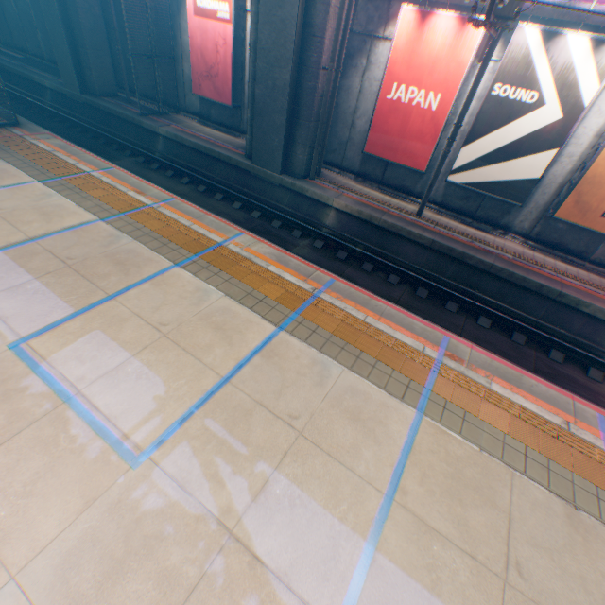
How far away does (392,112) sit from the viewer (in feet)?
36.4

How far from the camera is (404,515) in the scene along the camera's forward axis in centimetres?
399

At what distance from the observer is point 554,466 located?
489 centimetres

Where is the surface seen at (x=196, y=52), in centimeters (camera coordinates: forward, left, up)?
(1418, 499, 1172)

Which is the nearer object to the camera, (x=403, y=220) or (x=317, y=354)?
(x=317, y=354)

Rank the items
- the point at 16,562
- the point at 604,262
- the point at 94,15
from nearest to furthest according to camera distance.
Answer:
the point at 16,562, the point at 604,262, the point at 94,15

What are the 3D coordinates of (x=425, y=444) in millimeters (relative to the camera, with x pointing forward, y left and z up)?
(4781, -1950, -2249)

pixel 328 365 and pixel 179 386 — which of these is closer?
pixel 179 386

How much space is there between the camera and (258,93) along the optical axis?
37.2 ft

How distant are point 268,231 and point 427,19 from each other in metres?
8.24

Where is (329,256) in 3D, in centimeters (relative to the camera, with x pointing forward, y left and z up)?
(1088, -97, 165)

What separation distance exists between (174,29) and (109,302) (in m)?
16.4

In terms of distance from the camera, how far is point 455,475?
14.8 feet

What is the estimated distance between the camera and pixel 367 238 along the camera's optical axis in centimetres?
1163

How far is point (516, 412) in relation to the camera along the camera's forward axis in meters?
5.55

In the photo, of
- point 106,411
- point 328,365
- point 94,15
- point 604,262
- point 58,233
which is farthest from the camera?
point 94,15

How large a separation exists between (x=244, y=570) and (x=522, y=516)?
381 cm

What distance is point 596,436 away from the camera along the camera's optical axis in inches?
215

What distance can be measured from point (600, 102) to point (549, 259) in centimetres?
471

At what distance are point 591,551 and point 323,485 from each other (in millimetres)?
3657

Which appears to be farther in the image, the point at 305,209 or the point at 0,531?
the point at 305,209

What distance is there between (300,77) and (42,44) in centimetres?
2306

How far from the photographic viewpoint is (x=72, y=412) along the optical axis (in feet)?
14.1
